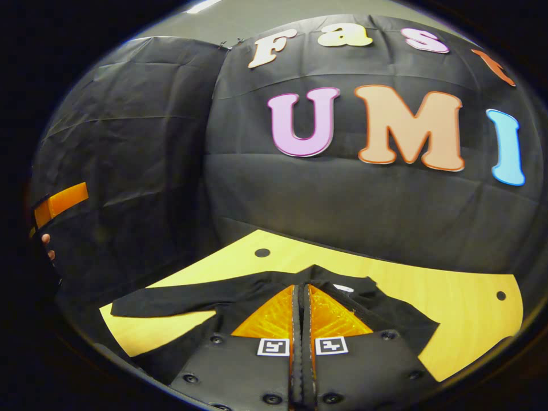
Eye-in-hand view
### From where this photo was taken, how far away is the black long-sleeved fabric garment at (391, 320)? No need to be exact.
10 inches

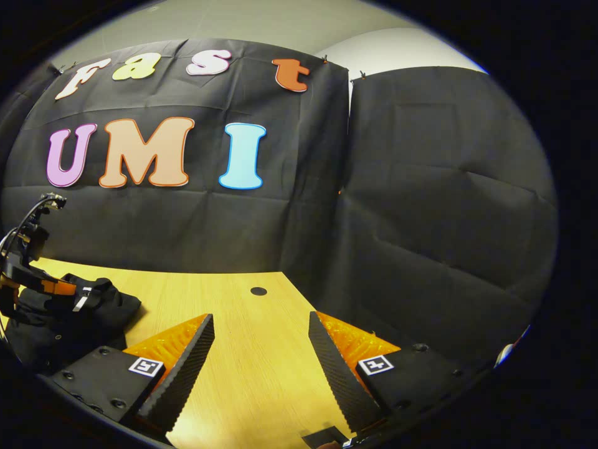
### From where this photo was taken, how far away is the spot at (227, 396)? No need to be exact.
8 inches

